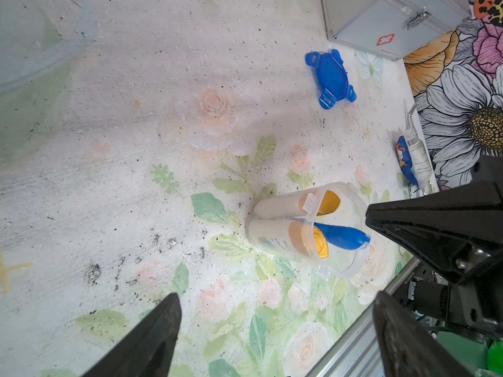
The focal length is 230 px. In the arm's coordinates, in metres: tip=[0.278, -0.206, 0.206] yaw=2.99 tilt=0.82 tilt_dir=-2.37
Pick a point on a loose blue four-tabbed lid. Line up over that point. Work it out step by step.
Loose blue four-tabbed lid: pixel (331, 79)
Spot straight below the gripper: (185, 248)
Error right in the picture ≈ 0.241 m
Error up in the picture ≈ 0.270 m
Picture right, in the arm's axes = (cos(yaw), sin(yaw)) = (cos(2.99), sin(2.99)) = (-0.989, 0.151)
Picture up, in the arm's axes = (-sin(yaw), cos(yaw)) = (-0.151, -0.989)
Move = error right × picture right + error up × picture up = 0.241 × (-0.989, 0.151) + 0.270 × (-0.151, -0.989) = (-0.279, -0.231) m
Target = tip + move = (0.278, -0.206) + (-0.279, -0.231) = (-0.001, -0.437) m
Distance to move = √((-0.279)² + (-0.231)²) = 0.362 m
Lined up to begin with (within 0.02 m)? 0.362 ≥ 0.02, so no
